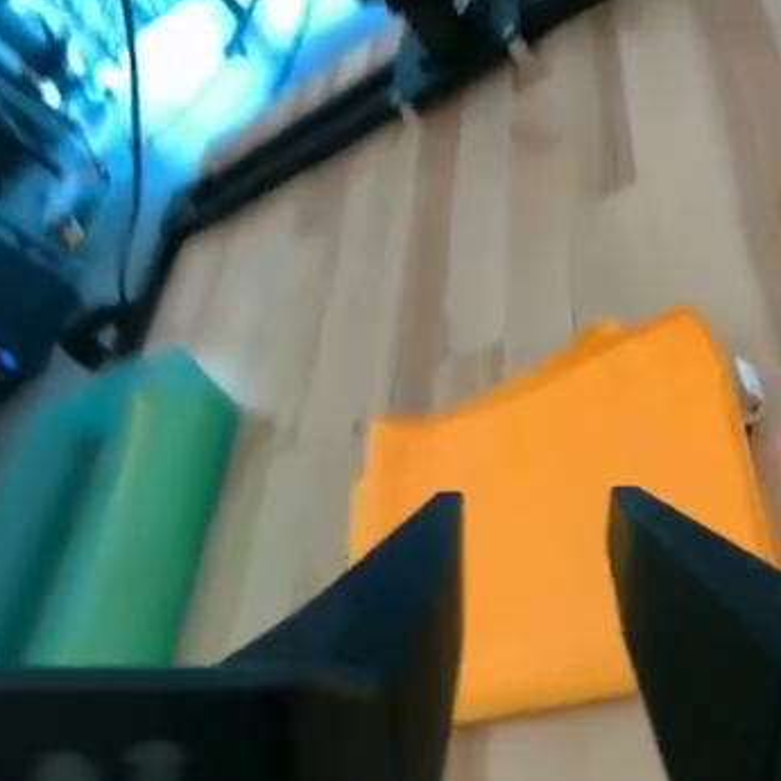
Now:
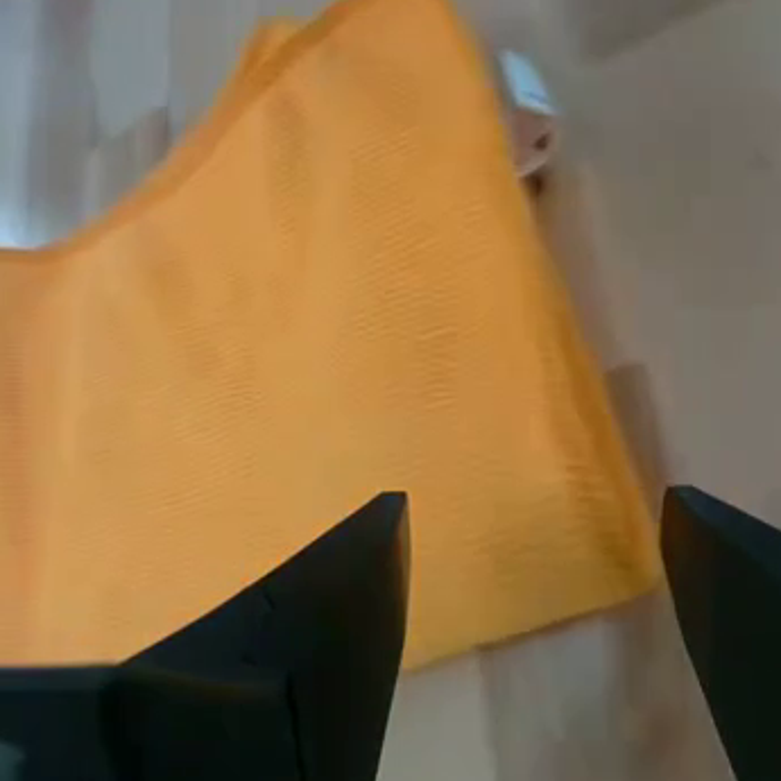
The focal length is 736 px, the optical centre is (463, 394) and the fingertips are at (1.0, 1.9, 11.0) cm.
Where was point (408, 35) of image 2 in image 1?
[682, 343]
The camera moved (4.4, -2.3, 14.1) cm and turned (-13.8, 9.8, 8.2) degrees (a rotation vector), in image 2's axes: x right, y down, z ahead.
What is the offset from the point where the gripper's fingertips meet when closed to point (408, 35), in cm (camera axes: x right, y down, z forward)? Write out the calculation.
In image 1: (682, 343)
Lens distortion: small
Without the rotation = (682, 343) rotated by (13.8, -9.8, -8.2) degrees = (535, 141)
Parallax in x = 535 - 408 = 127 px
Pixels from centre = 535 - 463 = 72 px
Depth = (focal length × move right - pixels from centre × move ahead) / parallax = (736 × 4.4 - 72 × 14.1) / 127 = (3238.4 - 1015.2) / 127 = 2223.2 / 127 = 17.5 cm
Right of the camera = (x - centre x) × depth / focal length = (408 - 463) × 17.5 / 736 = -1.3 cm
Down from the camera = (y - centre y) × depth / focal length = (35 - 394) × 17.5 / 736 = -8.5 cm
Offset = (right, down, depth) - fingertips = (-1.3, -8.5, 17.5) - (1.0, 1.9, 11.0) = (-2.3, -10.4, 6.5) cm
Would the fingertips close on that exact spot? no
